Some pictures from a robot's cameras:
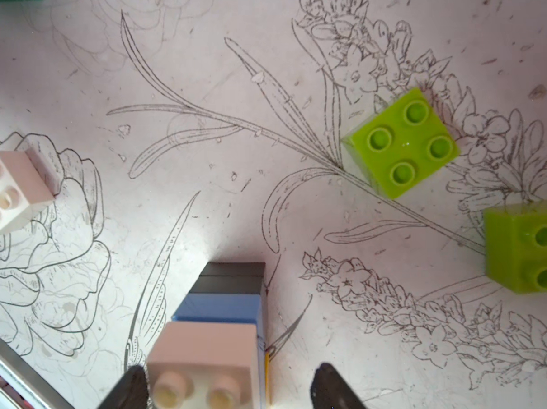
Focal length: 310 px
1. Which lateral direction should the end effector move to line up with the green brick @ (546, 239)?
right
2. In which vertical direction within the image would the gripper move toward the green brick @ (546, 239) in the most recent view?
up
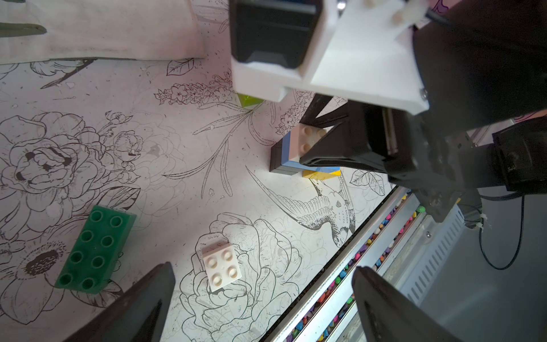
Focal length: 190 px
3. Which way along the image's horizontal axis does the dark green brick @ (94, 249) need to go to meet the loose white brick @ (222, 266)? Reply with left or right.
right
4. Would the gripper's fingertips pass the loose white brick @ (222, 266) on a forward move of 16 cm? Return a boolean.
true
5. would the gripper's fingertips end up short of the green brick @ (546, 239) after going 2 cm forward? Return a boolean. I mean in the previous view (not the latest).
true
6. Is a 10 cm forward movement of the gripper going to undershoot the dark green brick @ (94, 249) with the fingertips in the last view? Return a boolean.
false
